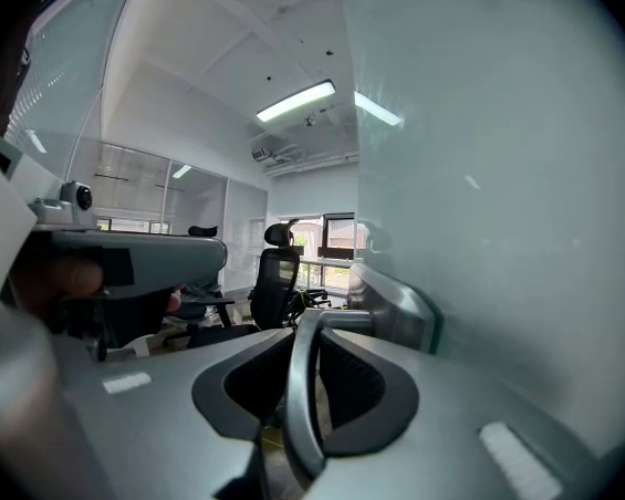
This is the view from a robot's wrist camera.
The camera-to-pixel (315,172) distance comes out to 378 centimeters.
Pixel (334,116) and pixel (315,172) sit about 132 centimeters from each other.
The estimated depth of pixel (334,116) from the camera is 276 centimeters.
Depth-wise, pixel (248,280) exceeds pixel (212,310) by 262 centimeters.
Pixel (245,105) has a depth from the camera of 259 centimeters.
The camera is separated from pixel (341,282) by 365 centimeters.
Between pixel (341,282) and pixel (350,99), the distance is 365 centimeters.
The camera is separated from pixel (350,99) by 231 centimeters.
